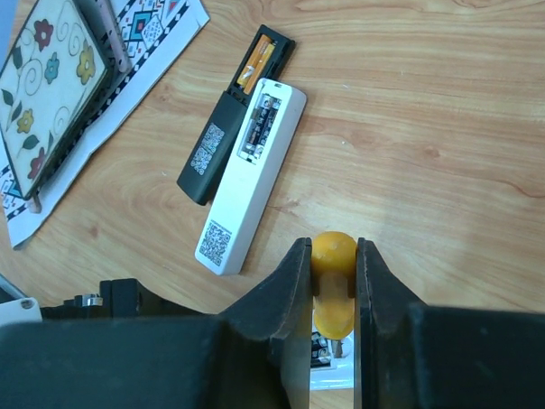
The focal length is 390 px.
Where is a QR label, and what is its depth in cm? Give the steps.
Position in the image: (217, 236)
Endpoints: (209, 258), (220, 226)
Span in pixels = √((220 − 209)² + (258 − 226)²) = 34 px
Actual span ≈ 2.6 cm
Distance from the camera = focal length × actual span / span in pixels = 390 × 2.6 / 34 = 29.8 cm
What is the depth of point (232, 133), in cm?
30.6
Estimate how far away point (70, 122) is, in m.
0.42
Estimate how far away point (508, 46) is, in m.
0.22
